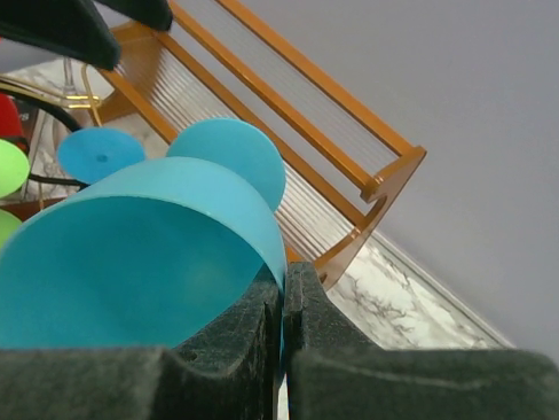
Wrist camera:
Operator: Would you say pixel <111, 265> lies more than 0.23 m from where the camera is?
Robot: No
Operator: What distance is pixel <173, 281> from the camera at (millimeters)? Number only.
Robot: 181
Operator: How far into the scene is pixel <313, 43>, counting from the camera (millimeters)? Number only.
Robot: 737
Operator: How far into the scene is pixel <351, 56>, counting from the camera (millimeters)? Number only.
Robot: 701
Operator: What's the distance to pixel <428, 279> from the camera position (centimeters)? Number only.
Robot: 78.1
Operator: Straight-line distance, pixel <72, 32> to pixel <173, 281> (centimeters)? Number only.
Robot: 12.3
